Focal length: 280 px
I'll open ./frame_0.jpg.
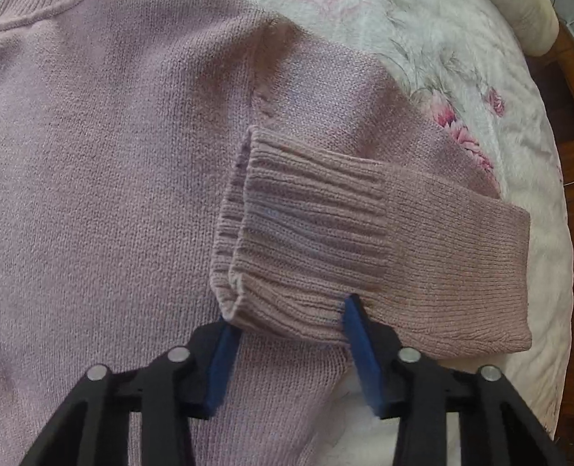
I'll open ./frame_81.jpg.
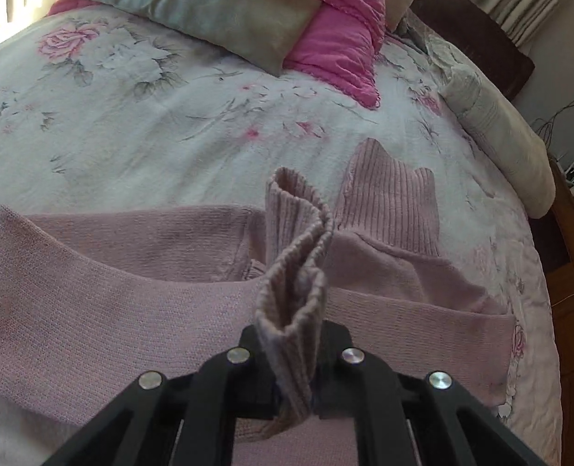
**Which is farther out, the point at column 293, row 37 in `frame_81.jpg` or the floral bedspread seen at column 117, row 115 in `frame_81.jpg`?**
The point at column 293, row 37 in `frame_81.jpg`

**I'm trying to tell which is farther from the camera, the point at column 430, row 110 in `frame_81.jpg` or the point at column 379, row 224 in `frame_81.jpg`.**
The point at column 430, row 110 in `frame_81.jpg`

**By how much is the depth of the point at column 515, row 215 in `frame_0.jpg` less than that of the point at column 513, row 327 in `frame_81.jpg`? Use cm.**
14.5 cm

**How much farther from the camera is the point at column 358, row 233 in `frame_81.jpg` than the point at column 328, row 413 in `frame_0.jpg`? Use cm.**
16.6 cm

